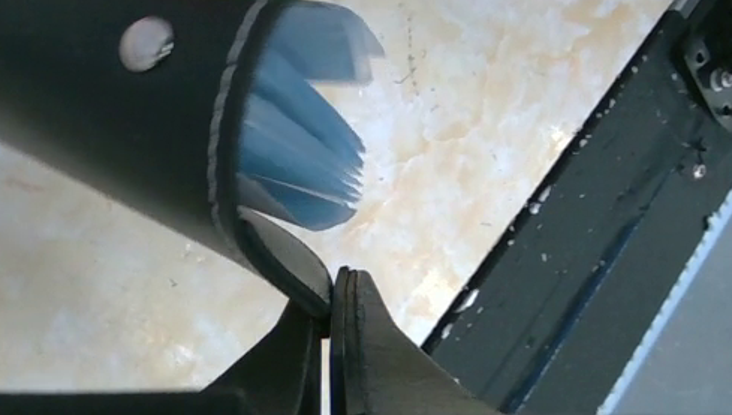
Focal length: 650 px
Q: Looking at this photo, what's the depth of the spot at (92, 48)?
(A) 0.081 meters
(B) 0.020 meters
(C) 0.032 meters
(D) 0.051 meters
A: A
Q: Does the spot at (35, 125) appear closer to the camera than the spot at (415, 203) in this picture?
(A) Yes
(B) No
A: A
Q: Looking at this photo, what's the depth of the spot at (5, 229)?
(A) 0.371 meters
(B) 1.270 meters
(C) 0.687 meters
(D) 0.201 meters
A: D
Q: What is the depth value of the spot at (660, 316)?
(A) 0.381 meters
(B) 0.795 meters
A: A
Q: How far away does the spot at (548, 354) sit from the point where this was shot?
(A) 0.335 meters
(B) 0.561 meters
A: A
